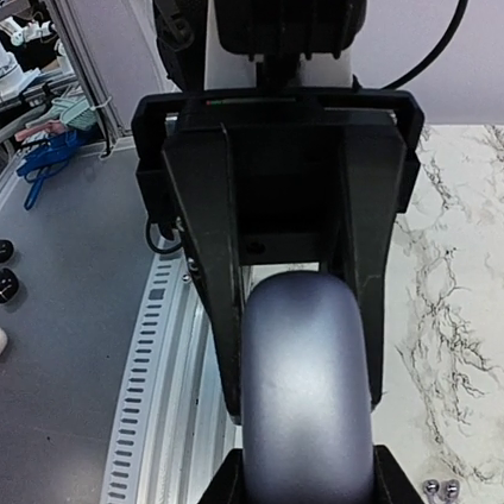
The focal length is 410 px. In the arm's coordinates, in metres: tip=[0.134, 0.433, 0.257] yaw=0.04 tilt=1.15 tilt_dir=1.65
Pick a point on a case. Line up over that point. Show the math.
Case: pixel (306, 394)
Spot straight below the gripper: (310, 466)
Offset right in the picture ≈ 0.002 m
Offset up in the picture ≈ 0.008 m
Picture right, in the arm's axes = (cos(yaw), sin(yaw)) = (cos(0.04), sin(0.04)) = (0.999, 0.040)
Picture up, in the arm's axes = (-sin(yaw), cos(yaw)) = (-0.040, 0.999)
Move = offset right × picture right + offset up × picture up = 0.002 × (0.999, 0.040) + 0.008 × (-0.040, 0.999) = (0.002, 0.008) m
Goal = tip + move = (0.134, 0.433) + (0.002, 0.008) = (0.136, 0.441) m
Distance to move = √(0.002² + 0.008²) = 0.008 m
Lined up to begin with (within 0.02 m)? 0.008 < 0.02, so yes
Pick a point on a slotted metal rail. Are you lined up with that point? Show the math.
Slotted metal rail: pixel (149, 369)
Spot straight below the gripper: (310, 466)
Offset right in the picture ≈ -0.183 m
Offset up in the picture ≈ 0.142 m
Picture right, in the arm's axes = (cos(yaw), sin(yaw)) = (cos(0.04), sin(0.04)) = (0.999, 0.040)
Picture up, in the arm's axes = (-sin(yaw), cos(yaw)) = (-0.040, 0.999)
Move = offset right × picture right + offset up × picture up = -0.183 × (0.999, 0.040) + 0.142 × (-0.040, 0.999) = (-0.188, 0.135) m
Goal = tip + move = (0.134, 0.433) + (-0.188, 0.135) = (-0.054, 0.568) m
Distance to move = √((-0.188)² + 0.135²) = 0.231 m
Lined up (within 0.02 m)? 0.231 ≥ 0.02, so no
